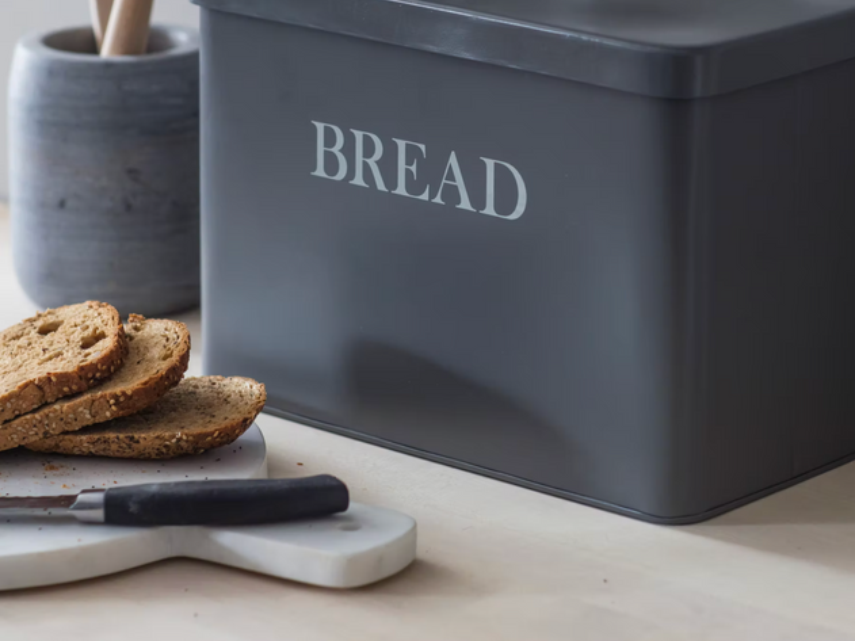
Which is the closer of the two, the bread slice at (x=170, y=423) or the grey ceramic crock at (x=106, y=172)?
the bread slice
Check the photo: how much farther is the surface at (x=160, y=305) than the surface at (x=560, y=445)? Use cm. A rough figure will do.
about 26 cm
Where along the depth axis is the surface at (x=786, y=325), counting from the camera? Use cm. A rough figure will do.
about 113 cm
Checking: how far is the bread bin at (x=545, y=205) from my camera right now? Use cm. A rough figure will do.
about 111 cm
